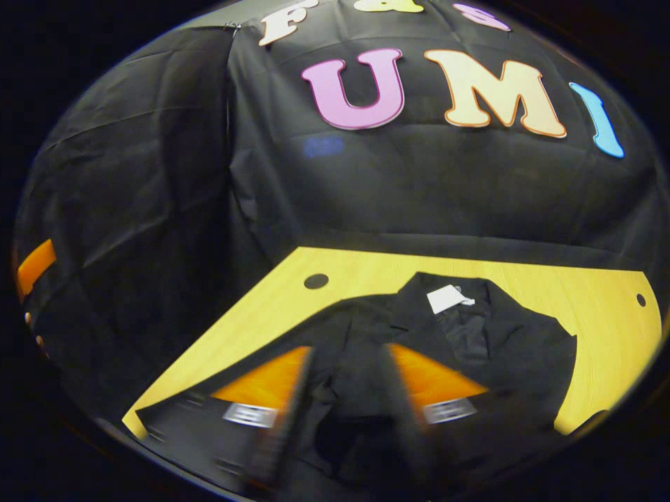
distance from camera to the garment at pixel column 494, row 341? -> The depth is 237 millimeters.
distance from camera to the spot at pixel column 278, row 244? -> The depth is 808 millimeters.
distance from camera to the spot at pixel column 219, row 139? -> The depth is 630 millimeters.
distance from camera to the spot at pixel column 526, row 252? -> The depth is 527 millimeters.
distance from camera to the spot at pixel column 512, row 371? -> The depth is 183 millimeters.
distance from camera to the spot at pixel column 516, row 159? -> The depth is 424 millimeters.
